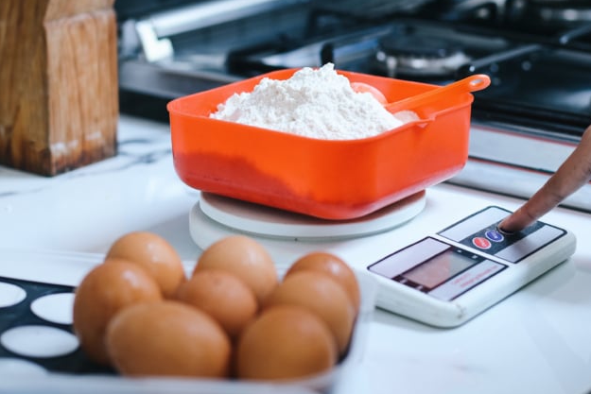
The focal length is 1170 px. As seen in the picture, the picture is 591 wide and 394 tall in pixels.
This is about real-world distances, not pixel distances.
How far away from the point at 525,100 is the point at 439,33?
0.96 feet

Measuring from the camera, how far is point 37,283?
788 mm

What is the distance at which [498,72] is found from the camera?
4.28 ft

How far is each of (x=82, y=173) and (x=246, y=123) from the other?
0.27 meters

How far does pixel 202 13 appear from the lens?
1.44m

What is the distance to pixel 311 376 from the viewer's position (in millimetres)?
615

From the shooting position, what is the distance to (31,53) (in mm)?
1071

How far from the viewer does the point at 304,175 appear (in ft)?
2.86

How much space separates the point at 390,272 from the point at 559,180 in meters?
0.16

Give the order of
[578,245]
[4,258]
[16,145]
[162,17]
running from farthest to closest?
[162,17] > [16,145] > [578,245] > [4,258]

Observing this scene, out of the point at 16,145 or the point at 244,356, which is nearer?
the point at 244,356

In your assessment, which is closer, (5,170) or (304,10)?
(5,170)

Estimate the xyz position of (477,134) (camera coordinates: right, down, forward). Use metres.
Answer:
(0.17, -0.06, 1.08)

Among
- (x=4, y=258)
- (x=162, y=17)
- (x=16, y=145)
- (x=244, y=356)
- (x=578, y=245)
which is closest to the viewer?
(x=244, y=356)

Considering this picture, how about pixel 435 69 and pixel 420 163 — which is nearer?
pixel 420 163

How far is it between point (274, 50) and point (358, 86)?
337 millimetres

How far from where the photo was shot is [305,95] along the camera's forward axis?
0.90m

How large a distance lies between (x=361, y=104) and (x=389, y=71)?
0.36 meters

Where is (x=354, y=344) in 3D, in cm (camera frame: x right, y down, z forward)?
(3, 8, 67)

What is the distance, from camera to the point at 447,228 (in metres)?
0.92

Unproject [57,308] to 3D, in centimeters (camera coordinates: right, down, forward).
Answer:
(-15, 7, 76)

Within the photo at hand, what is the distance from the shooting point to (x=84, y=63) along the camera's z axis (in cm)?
109

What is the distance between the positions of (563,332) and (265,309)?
0.79 ft
